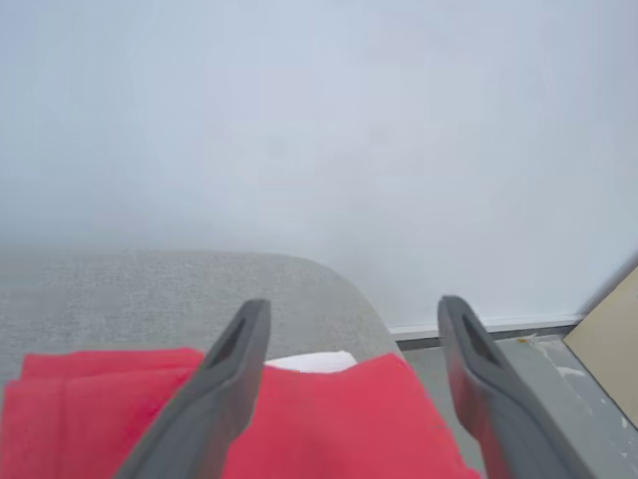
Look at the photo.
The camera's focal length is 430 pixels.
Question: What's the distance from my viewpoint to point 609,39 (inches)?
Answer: 17.7

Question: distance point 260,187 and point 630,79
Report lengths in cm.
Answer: 45.8

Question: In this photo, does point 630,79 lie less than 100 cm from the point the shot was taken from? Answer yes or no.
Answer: Yes.

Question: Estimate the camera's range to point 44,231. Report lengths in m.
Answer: 0.418

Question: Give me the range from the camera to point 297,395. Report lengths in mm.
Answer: 204

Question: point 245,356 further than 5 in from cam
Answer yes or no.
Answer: No.

